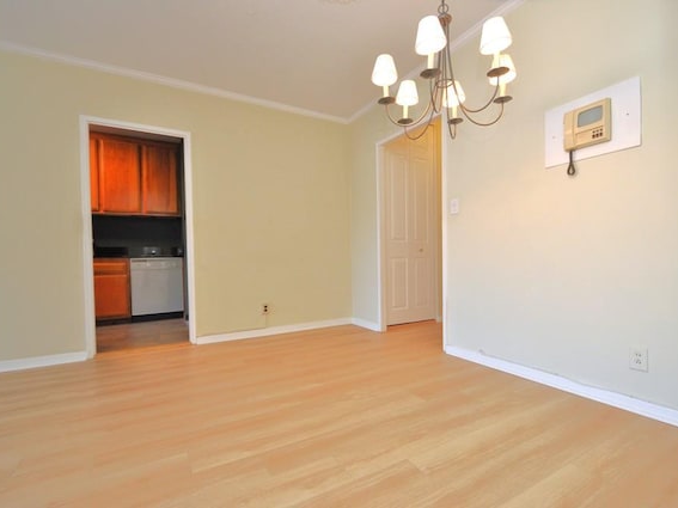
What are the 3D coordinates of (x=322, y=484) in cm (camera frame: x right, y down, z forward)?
(-6, 83, 118)

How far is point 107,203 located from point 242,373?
3.33m

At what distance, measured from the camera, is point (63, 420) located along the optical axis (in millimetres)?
1760

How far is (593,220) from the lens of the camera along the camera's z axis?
1765 mm

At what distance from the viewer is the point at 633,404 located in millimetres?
1620

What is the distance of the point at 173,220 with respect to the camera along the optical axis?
5137mm

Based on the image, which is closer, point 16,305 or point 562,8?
point 562,8

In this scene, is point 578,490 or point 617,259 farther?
point 617,259

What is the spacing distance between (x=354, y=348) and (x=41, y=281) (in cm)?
260

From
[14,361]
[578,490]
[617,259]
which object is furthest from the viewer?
[14,361]

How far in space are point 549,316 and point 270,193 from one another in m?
2.82

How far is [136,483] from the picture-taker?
4.04 feet

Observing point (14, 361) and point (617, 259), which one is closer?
point (617, 259)

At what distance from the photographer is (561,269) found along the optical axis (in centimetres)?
193

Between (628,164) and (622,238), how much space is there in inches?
15.0

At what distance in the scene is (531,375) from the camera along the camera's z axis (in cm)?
209

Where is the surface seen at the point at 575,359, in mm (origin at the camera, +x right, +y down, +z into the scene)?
(1388, 615, 1860)

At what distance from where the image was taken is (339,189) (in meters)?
4.02

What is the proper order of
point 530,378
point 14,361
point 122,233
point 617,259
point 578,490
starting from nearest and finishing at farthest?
point 578,490
point 617,259
point 530,378
point 14,361
point 122,233

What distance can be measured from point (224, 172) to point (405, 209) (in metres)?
2.02

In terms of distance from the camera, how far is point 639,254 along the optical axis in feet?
5.22

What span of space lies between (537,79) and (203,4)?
2198 millimetres

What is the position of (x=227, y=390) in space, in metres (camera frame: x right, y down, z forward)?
(-0.69, 0.86, 2.08)
